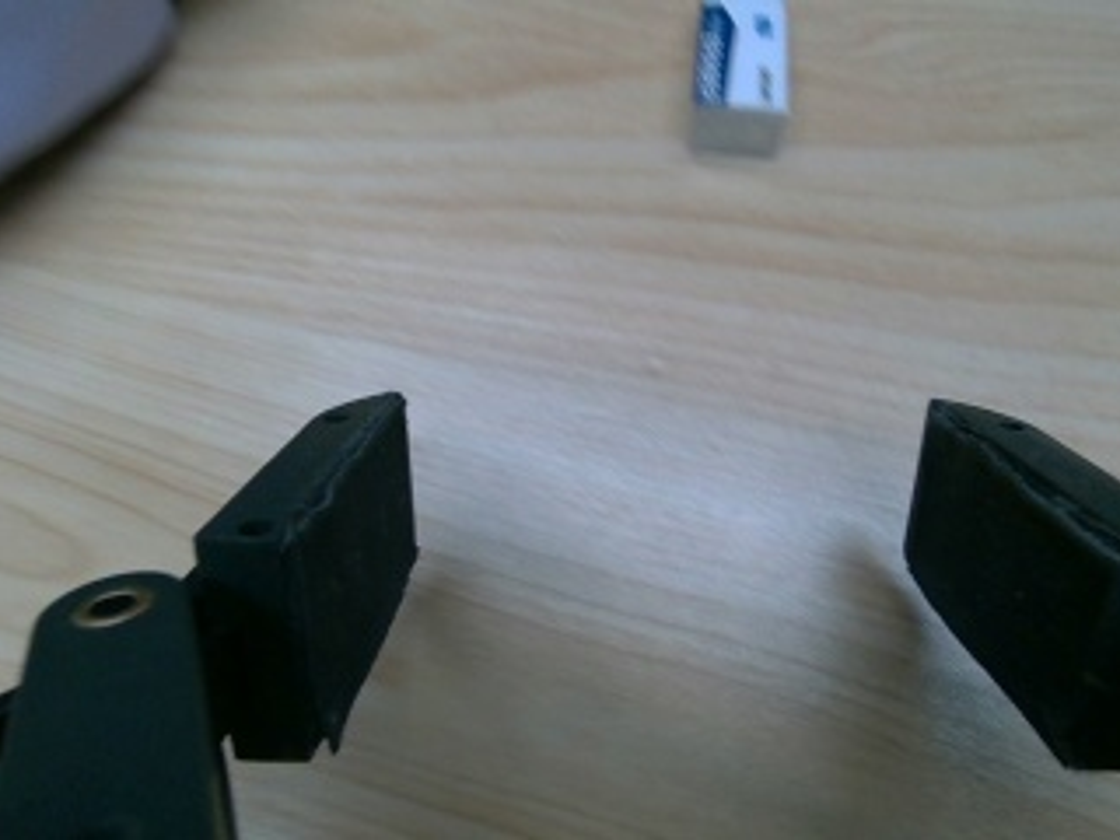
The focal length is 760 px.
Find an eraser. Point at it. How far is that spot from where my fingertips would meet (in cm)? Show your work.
Where the fingertips would meet: pixel (657, 464), depth ~ 11.2 cm
Eraser: pixel (743, 54), depth ~ 14.7 cm
Ahead = object depth - fingertip depth = 14.7 - 11.2 = 3.5 cm
Right of the fingertips ~ 2.0 cm
Down from the fingertips ~ -7.7 cm
Straight-line distance = sqrt(ahead**2 + right**2 + down**2) = sqrt(3.5**2 + 2.0**2 + (-7.7)**2) = 8.7 cm
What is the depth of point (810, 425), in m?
0.120
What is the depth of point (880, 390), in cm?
12.3
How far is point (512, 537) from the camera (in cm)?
11.2
